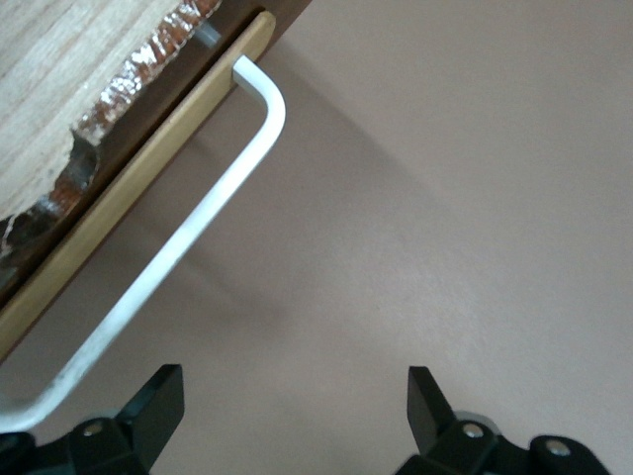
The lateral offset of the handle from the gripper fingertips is 0.089 m left.
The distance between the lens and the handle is 0.125 m.
